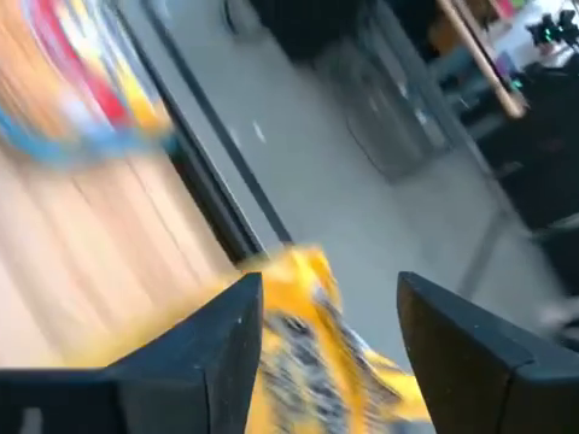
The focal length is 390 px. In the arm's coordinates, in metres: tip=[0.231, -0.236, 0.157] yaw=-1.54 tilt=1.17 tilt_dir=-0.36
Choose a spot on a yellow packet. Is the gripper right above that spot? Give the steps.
Yellow packet: pixel (313, 332)
Where the gripper would land: (102, 397)
Gap right in the picture ≈ 0.061 m
Gap up in the picture ≈ 0.024 m
Picture right, in the arm's axes = (cos(yaw), sin(yaw)) = (cos(-1.54), sin(-1.54)) = (0.031, -1.000)
Picture up, in the arm's axes = (-sin(yaw), cos(yaw)) = (1.000, 0.031)
Move = gap right × picture right + gap up × picture up = 0.061 × (0.031, -1.000) + 0.024 × (1.000, 0.031) = (0.026, -0.060) m
New position = tip + move = (0.231, -0.236) + (0.026, -0.060) = (0.257, -0.296) m
Distance to move = √(0.026² + (-0.060)²) = 0.065 m
Lined up (within 0.02 m)? 0.065 ≥ 0.02, so no
